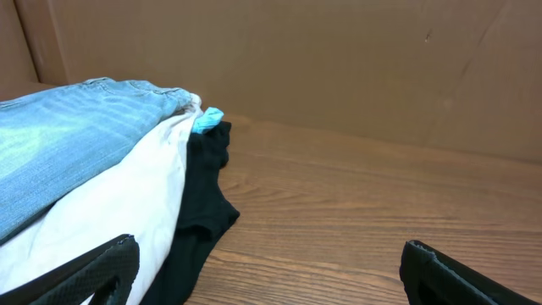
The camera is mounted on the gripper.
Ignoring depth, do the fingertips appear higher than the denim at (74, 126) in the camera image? Nope.
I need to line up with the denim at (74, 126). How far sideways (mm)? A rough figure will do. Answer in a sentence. To line the gripper up with the denim at (74, 126), it needs to move 249mm to the left.
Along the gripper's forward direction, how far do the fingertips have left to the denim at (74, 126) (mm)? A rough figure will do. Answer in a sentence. The gripper's remaining advance to be level with the denim at (74, 126) is 250mm.
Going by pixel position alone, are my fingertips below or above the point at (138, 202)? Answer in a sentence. In the image, the fingertips are below the point at (138, 202).
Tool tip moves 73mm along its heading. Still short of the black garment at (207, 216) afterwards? Yep
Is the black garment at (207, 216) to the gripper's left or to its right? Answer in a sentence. Aligning the TCP with the black garment at (207, 216) requires a shift to the left.
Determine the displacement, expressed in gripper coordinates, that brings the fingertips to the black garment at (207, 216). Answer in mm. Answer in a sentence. The fingertips will meet the black garment at (207, 216) after a gripper-frame move of 71mm to the left, 125mm down and 172mm forward.
